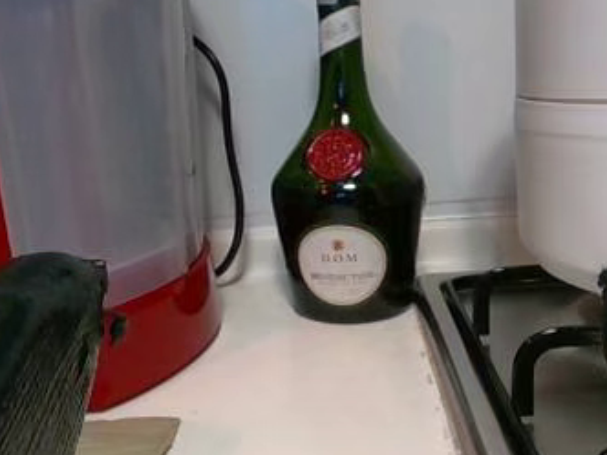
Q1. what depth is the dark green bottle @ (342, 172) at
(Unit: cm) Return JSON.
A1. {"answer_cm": 46.2}

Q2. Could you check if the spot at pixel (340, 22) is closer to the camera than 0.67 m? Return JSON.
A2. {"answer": true}

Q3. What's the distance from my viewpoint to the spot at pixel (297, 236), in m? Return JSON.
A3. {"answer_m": 0.477}

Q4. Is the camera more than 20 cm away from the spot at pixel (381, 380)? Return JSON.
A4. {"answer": true}

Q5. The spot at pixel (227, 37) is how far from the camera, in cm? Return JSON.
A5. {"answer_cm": 55.1}

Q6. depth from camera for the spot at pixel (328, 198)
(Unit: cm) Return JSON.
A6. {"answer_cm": 46.2}

